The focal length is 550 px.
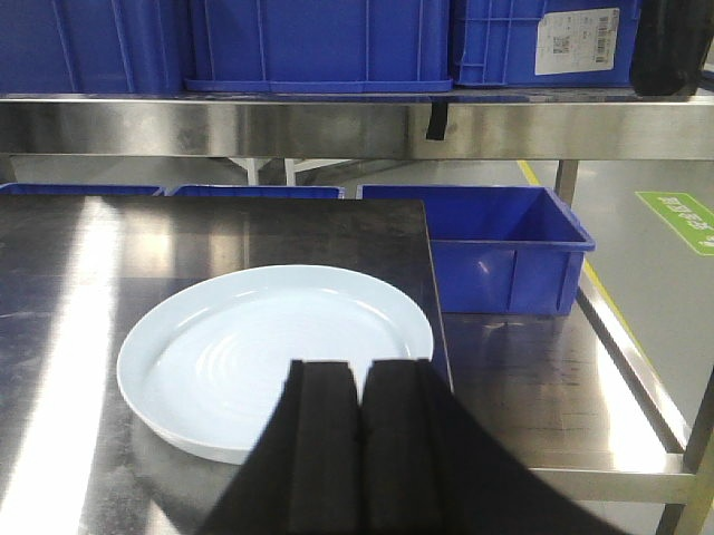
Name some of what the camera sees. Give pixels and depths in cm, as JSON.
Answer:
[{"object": "open blue bin", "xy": [508, 251], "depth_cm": 103.2}]

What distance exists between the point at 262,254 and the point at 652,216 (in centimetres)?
207.9

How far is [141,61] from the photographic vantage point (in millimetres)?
623

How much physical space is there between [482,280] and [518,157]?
0.517 metres

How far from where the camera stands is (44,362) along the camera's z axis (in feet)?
1.117

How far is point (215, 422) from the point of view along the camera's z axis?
29.4 centimetres

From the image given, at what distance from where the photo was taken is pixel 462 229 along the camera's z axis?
133.9 centimetres

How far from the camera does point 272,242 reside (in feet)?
1.636

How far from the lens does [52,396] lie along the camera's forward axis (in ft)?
1.023

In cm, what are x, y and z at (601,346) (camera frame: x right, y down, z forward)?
(44.4, 17.8, 101.0)

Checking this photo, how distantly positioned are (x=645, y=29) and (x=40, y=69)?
0.666 metres

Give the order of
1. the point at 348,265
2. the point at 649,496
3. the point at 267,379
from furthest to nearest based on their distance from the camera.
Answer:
the point at 649,496 → the point at 348,265 → the point at 267,379

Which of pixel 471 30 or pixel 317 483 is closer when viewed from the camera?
pixel 317 483

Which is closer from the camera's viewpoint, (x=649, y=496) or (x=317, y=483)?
(x=317, y=483)

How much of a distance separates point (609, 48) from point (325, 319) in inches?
21.94

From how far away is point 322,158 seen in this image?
0.580m

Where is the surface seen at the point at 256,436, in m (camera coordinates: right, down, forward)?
(-0.052, 0.098, 0.288)

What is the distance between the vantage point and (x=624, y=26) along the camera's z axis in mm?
692
